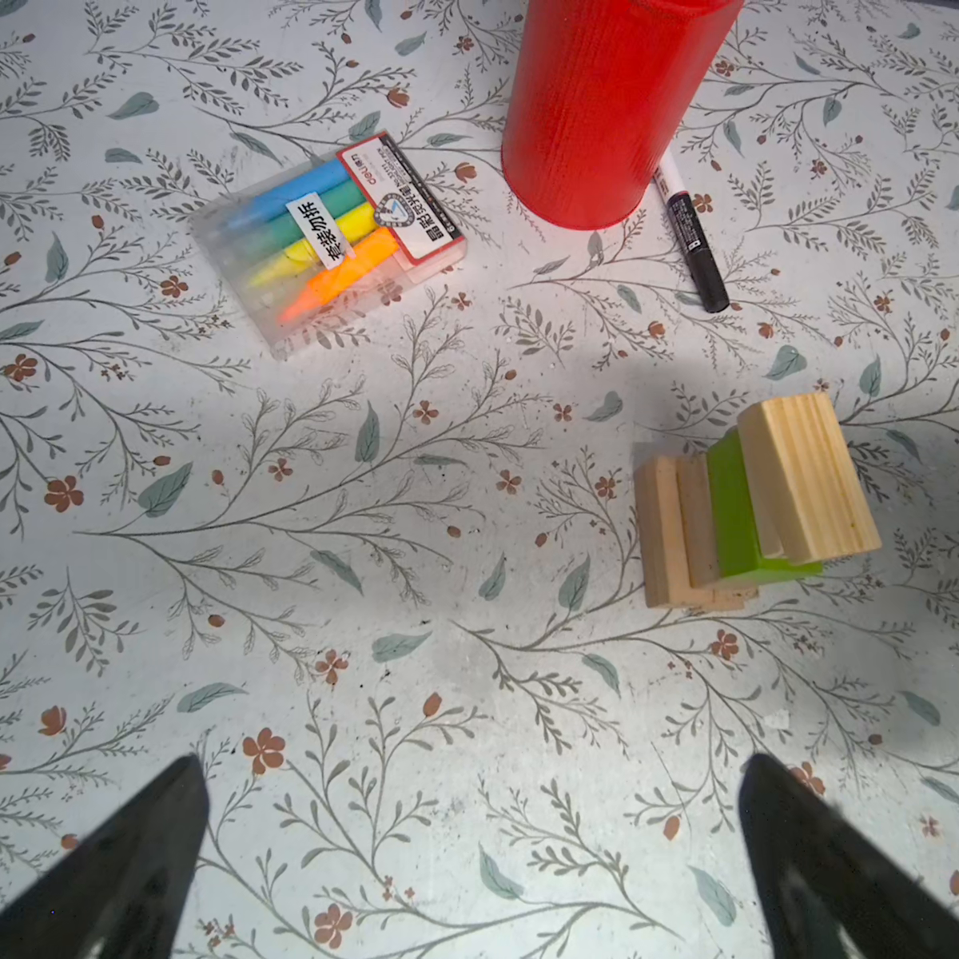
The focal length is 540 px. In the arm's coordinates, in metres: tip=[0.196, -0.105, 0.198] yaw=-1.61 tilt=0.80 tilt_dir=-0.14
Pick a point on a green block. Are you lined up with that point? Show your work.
Green block: pixel (746, 567)
Going straight down, the gripper lands at: (427, 718)
Error right in the picture ≈ 0.132 m
Error up in the picture ≈ 0.060 m
Picture right, in the arm's axes = (cos(yaw), sin(yaw)) = (cos(-1.61), sin(-1.61)) = (-0.039, -0.999)
Picture up, in the arm's axes = (-sin(yaw), cos(yaw)) = (0.999, -0.039)
Move = error right * picture right + error up * picture up = 0.132 * (-0.039, -0.999) + 0.060 * (0.999, -0.039) = (0.055, -0.134) m
Target = tip + move = (0.196, -0.105) + (0.055, -0.134) = (0.251, -0.239) m
Distance to move = sqrt(0.055^2 + (-0.134)^2) = 0.145 m
Lined up (within 0.02 m)? 0.145 >= 0.02, so no
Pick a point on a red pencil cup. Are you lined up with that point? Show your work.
Red pencil cup: pixel (612, 57)
Going straight down, the gripper lands at: (427, 718)
Error right in the picture ≈ 0.082 m
Error up in the picture ≈ 0.294 m
Picture right, in the arm's axes = (cos(yaw), sin(yaw)) = (cos(-1.61), sin(-1.61)) = (-0.039, -0.999)
Picture up, in the arm's axes = (-sin(yaw), cos(yaw)) = (0.999, -0.039)
Move = error right * picture right + error up * picture up = 0.082 * (-0.039, -0.999) + 0.294 * (0.999, -0.039) = (0.291, -0.093) m
Target = tip + move = (0.196, -0.105) + (0.291, -0.093) = (0.487, -0.198) m
Distance to move = sqrt(0.291^2 + (-0.093)^2) = 0.305 m
Lined up (within 0.02 m)? 0.305 >= 0.02, so no
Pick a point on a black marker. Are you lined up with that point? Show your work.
Black marker: pixel (671, 185)
Going straight down, the gripper lands at: (427, 718)
Error right in the picture ≈ 0.161 m
Error up in the picture ≈ 0.321 m
Picture right, in the arm's axes = (cos(yaw), sin(yaw)) = (cos(-1.61), sin(-1.61)) = (-0.039, -0.999)
Picture up, in the arm's axes = (-sin(yaw), cos(yaw)) = (0.999, -0.039)
Move = error right * picture right + error up * picture up = 0.161 * (-0.039, -0.999) + 0.321 * (0.999, -0.039) = (0.314, -0.173) m
Target = tip + move = (0.196, -0.105) + (0.314, -0.173) = (0.510, -0.278) m
Distance to move = sqrt(0.314^2 + (-0.173)^2) = 0.359 m
Lined up (within 0.02 m)? 0.359 >= 0.02, so no
